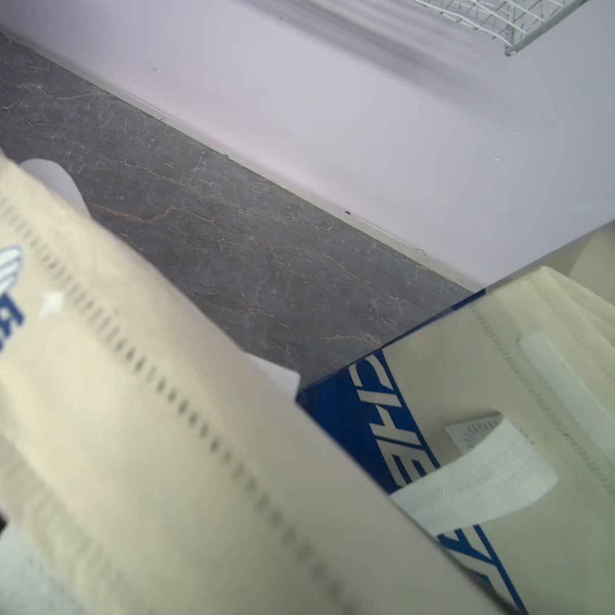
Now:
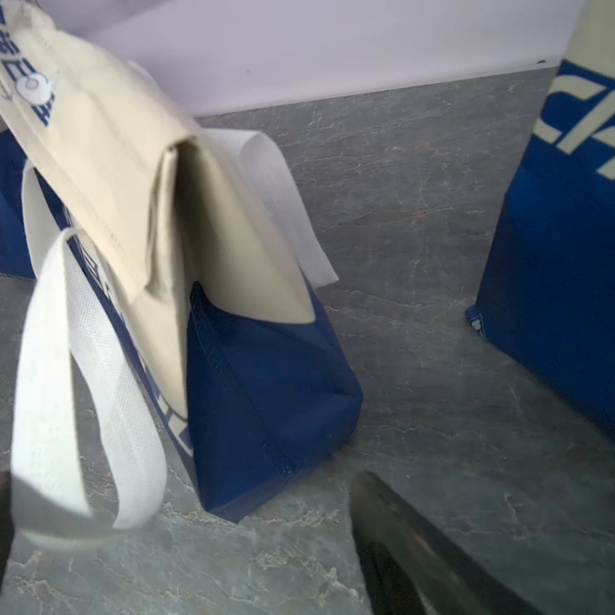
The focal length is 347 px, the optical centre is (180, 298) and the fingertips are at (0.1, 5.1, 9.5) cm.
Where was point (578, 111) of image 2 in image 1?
[375, 386]
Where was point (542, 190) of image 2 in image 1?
[339, 403]
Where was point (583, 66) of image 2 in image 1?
[390, 370]
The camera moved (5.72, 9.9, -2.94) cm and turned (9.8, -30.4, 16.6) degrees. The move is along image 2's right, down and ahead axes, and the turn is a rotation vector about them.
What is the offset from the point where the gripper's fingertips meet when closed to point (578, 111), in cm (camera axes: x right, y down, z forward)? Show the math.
Match in image 1: (375, 386)
Lens distortion: small
Corrected for the turn = (375, 386) rotated by (-9.8, 30.4, -16.6) degrees = (868, 396)
Disparity in x = 868 - 578 = 290 px
Pixels from centre = 868 - 180 = 688 px
Depth = (focal length × move right - pixels from centre × move ahead) / disparity = (347 × 5.72 - 688 × (-2.94)) / 290 = (1984.84 - (-2022.72)) / 290 = 4007.56 / 290 = 13.8 cm
Right of the camera ≈ 15.9 cm
Down from the camera ≈ -6.9 cm
Offset = (right, down, depth) - fingertips = (15.9, -6.9, 13.8) - (0.1, 5.1, 9.5) = (15.8, -12.0, 4.3) cm
Would closing now pinch that exact spot? no
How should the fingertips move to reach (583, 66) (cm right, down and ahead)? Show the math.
Match in image 1: (390, 370)
Lens distortion: small
Corrected for the turn = (390, 370) rotated by (-9.8, 30.4, -16.6) degrees = (898, 359)
Disparity in x = 898 - 583 = 315 px
Pixels from centre = 898 - 180 = 718 px
Depth = (focal length × move right - pixels from centre × move ahead) / disparity = (347 × 5.72 - 718 × (-2.94)) / 315 = (1984.84 - (-2110.92)) / 315 = 4095.76 / 315 = 13.0 cm
Right of the camera ≈ 15.2 cm
Down from the camera ≈ -8.1 cm
Offset = (right, down, depth) - fingertips = (15.2, -8.1, 13.0) - (0.1, 5.1, 9.5) = (15.1, -13.2, 3.5) cm
Would closing now pinch that exact spot? no
